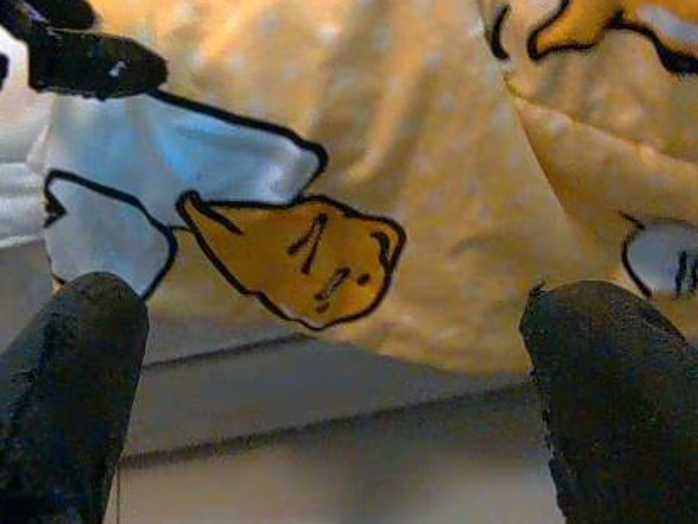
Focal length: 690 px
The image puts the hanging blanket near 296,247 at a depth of 16.7 inches.
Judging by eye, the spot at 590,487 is 3.5 inches from the camera.
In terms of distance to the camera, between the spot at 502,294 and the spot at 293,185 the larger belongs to the spot at 502,294.
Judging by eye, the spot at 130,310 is 3.8 inches from the camera.
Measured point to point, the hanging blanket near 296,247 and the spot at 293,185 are 2.1 inches apart.
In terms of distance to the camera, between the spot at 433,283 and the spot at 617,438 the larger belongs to the spot at 433,283.
